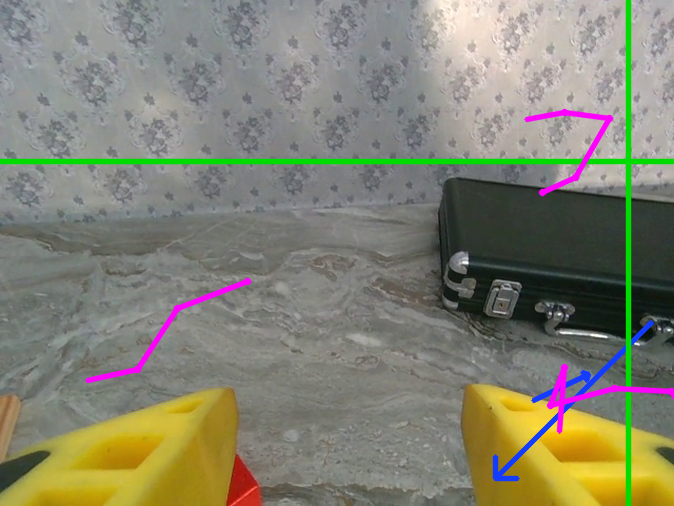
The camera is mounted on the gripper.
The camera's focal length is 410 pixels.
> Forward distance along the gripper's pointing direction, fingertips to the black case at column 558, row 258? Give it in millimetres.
approximately 282 mm
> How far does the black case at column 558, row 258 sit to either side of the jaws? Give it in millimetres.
right: 200 mm
